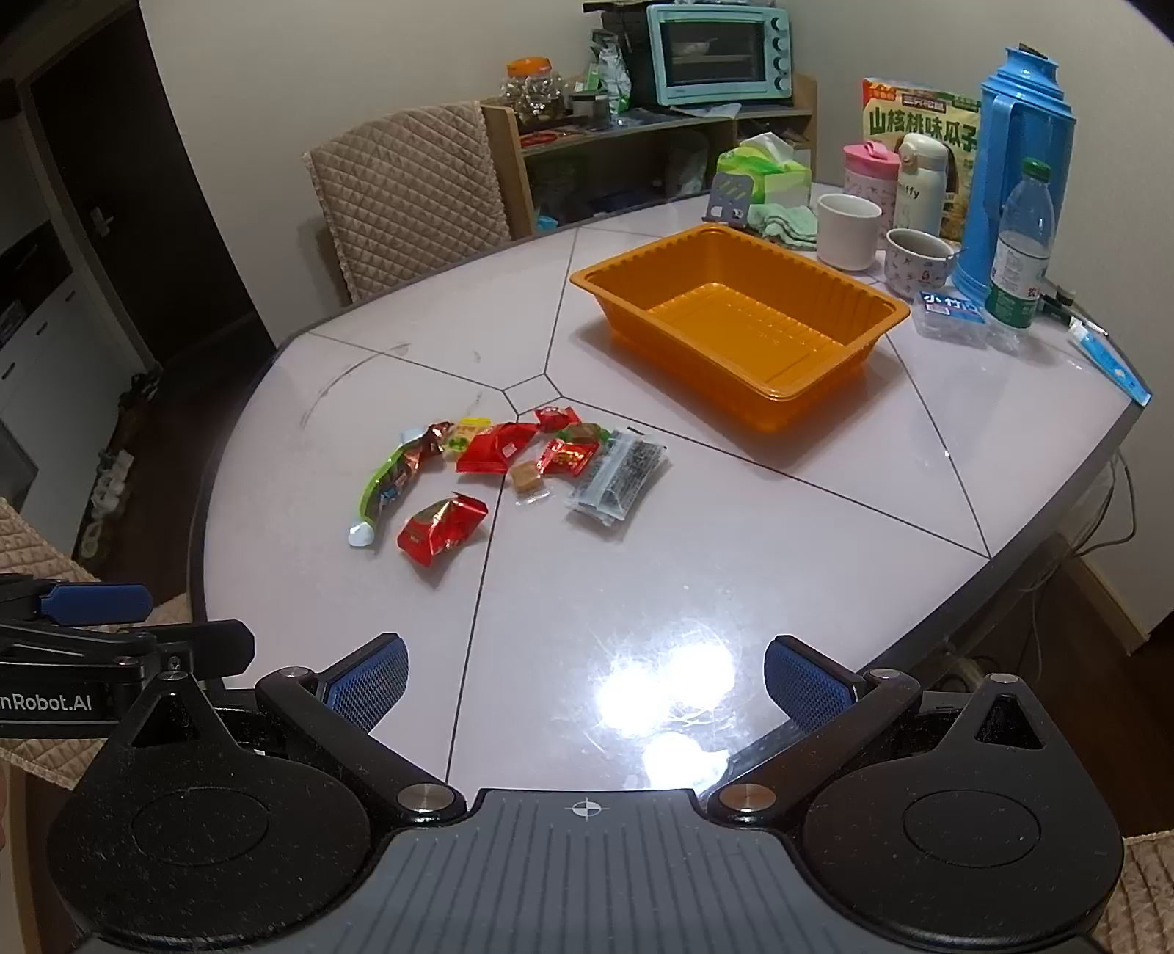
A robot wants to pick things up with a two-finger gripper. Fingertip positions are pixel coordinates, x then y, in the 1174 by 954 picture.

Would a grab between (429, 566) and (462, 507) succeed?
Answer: No

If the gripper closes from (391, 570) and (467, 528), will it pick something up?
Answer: No

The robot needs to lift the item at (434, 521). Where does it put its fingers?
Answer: [[393, 558], [501, 517]]

